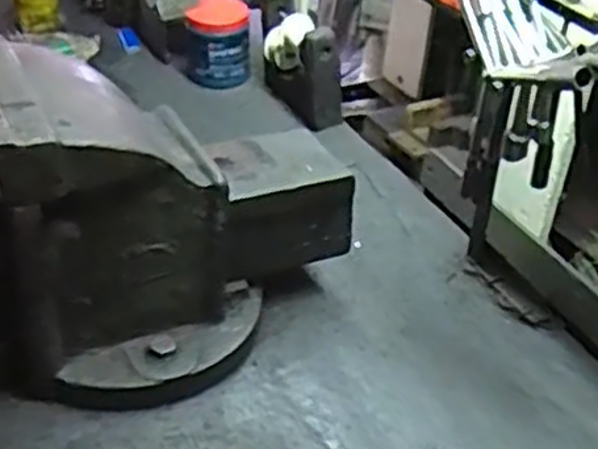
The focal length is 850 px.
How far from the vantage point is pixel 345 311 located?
0.891 m

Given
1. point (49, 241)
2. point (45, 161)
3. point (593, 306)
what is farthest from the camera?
point (593, 306)

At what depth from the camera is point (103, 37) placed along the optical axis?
55.65 inches

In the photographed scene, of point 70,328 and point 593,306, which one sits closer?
point 70,328

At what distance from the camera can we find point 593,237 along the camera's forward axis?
1.419m

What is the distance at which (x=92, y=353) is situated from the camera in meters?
0.760

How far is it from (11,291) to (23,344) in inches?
2.70

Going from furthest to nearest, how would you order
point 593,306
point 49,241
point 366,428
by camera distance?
point 593,306 > point 366,428 > point 49,241

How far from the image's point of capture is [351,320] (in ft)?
2.894

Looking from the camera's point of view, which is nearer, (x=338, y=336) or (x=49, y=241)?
(x=49, y=241)

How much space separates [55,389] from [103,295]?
0.099 m

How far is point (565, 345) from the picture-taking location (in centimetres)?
86.0

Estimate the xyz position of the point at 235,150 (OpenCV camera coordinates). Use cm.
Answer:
(-6.2, -7.2, 84.0)

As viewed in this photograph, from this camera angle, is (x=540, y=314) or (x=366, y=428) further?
(x=540, y=314)

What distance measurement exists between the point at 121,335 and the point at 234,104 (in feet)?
1.997

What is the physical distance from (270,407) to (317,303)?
15.6 centimetres

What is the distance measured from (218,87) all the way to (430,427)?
27.51 inches

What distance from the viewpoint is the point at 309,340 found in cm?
84.7

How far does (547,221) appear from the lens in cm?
110.3

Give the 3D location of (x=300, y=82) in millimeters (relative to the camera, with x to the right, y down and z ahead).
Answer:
(2, -201, 1219)

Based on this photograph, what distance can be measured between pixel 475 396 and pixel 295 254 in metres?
0.221

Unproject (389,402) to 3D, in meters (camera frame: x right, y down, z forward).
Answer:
(0.084, 0.166, 0.786)

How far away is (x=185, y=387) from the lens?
76.5 cm
